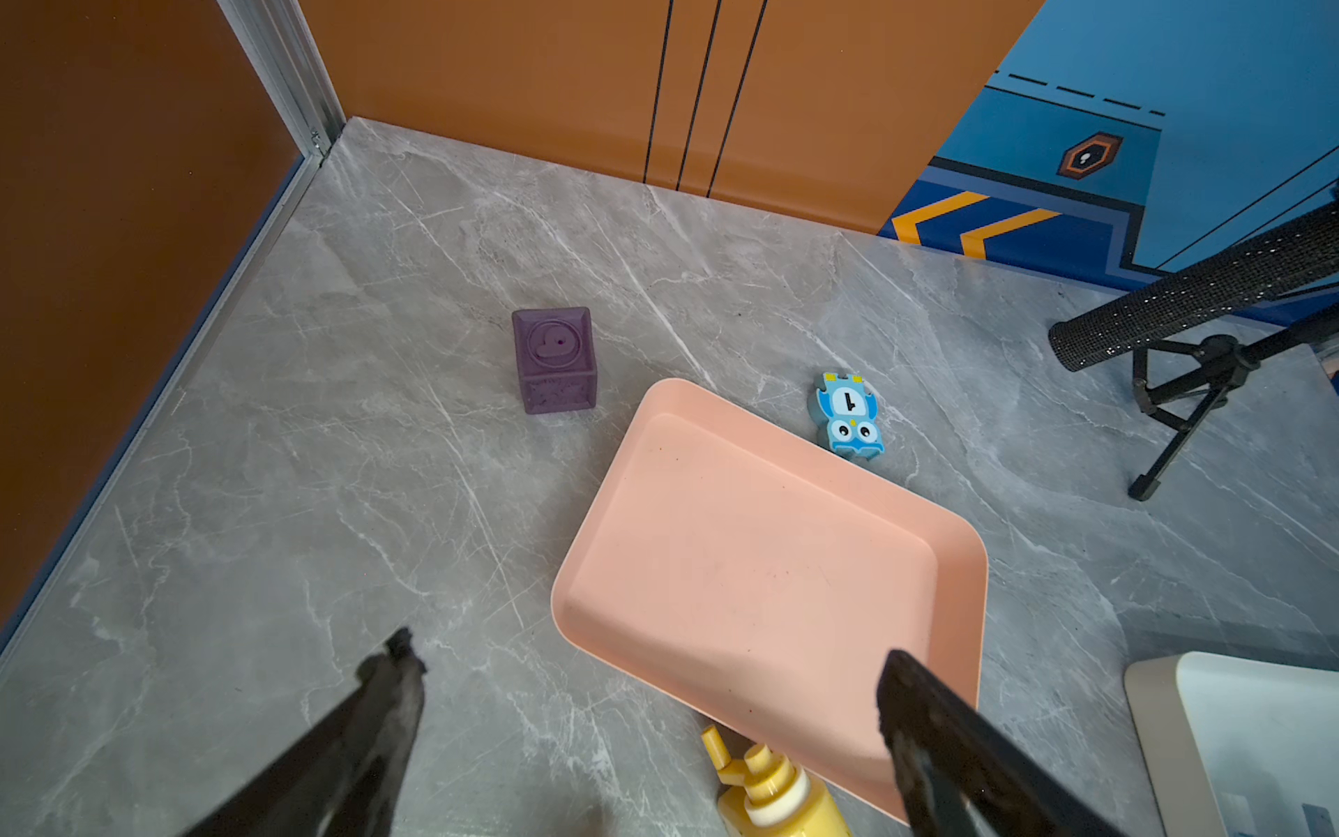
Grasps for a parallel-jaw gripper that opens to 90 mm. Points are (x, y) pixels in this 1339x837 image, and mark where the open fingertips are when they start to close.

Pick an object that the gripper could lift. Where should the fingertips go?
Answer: [[599, 443], [651, 469]]

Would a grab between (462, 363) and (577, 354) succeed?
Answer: No

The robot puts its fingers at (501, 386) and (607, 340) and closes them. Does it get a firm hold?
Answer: Yes

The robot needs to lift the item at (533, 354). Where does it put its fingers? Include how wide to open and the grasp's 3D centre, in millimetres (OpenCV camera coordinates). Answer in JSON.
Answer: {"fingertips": [[505, 372], [605, 362]], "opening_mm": 75, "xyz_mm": [-76, -32, 357]}

